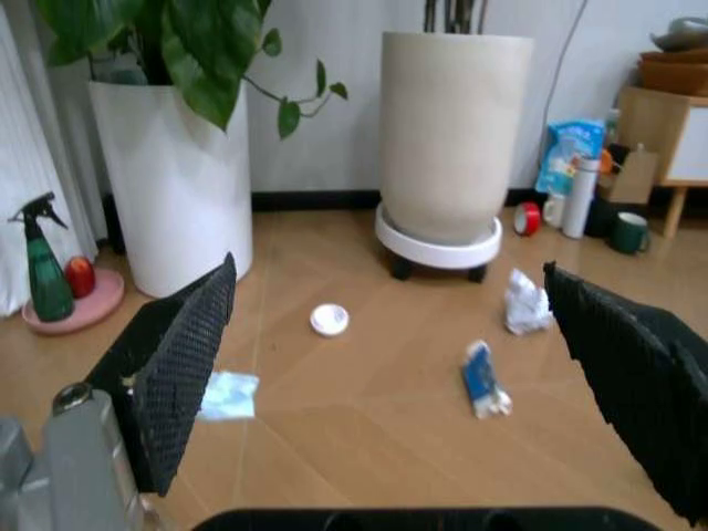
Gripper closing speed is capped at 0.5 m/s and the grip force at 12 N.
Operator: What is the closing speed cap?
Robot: 0.5 m/s
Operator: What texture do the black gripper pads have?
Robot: They have a fine, mesh-like texture.
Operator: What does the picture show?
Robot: A robot gripper reaches over a wooden floor with scattered litter, two large planters and some household items near the wall.
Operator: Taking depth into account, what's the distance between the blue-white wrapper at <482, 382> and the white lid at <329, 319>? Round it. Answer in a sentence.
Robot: distance from the blue-white wrapper at <482, 382> to the white lid at <329, 319> is roughly 0.38 meters
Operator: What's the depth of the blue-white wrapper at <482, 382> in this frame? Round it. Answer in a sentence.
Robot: In this image, the depth of the blue-white wrapper at <482, 382> is roughly 0.74 meters.
